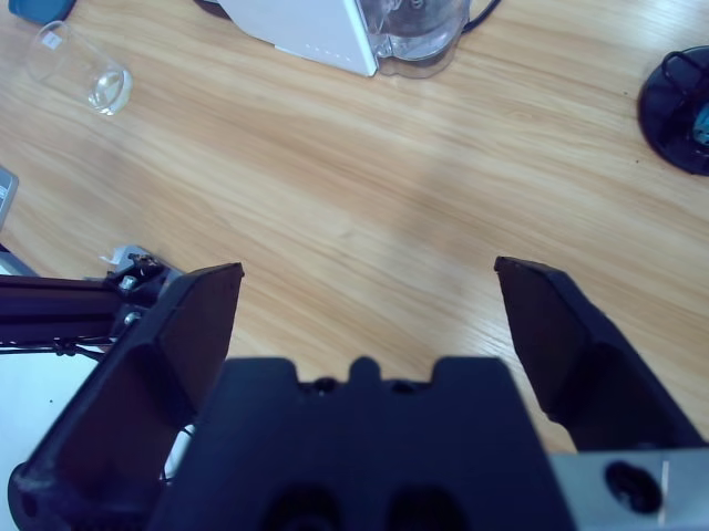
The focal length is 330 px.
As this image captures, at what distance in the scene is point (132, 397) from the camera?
0.068 m

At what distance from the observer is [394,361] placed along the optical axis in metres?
0.304

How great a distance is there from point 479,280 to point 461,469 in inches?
10.49

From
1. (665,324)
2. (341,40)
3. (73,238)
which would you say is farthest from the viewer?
(73,238)

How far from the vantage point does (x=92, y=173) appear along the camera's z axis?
0.418m

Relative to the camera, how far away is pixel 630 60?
0.892ft

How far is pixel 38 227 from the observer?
0.439 meters

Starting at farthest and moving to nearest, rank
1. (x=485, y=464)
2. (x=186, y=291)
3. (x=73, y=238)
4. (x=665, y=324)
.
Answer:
(x=73, y=238) > (x=665, y=324) > (x=186, y=291) > (x=485, y=464)

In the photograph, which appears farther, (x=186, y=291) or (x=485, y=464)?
(x=186, y=291)

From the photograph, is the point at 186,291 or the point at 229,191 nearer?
the point at 186,291

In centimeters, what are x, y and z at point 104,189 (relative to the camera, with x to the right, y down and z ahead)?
(-32.6, -11.5, 41.0)

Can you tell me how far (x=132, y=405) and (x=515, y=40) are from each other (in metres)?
0.385

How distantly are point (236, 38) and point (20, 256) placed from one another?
41.9cm

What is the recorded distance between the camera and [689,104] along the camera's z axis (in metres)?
0.244

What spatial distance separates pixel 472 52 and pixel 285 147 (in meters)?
0.204

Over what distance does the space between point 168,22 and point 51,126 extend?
0.740 ft

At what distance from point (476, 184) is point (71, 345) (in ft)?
1.319

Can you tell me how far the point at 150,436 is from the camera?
0.074 metres

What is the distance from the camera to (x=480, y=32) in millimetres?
306

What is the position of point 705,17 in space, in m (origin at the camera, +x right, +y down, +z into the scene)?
(0.295, -0.228, 0.257)

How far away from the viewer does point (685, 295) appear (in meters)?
0.252

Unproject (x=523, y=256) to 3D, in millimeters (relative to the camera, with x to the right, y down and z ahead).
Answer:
(138, -21, 284)

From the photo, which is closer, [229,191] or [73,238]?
[229,191]
